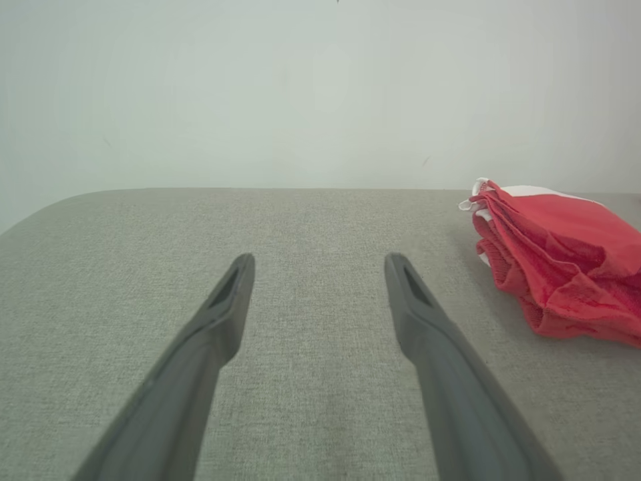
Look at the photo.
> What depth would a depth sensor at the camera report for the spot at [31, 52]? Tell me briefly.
Looks like 51.7 centimeters.
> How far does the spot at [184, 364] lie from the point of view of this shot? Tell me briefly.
Somewhere near 6.7 centimeters.
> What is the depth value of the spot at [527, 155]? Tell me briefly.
That's 64.6 centimeters.
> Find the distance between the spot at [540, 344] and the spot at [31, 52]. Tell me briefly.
My estimate is 80.6 centimeters.
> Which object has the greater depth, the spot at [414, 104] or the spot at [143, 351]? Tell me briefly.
The spot at [414, 104], by depth.
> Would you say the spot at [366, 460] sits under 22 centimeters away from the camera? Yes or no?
Yes
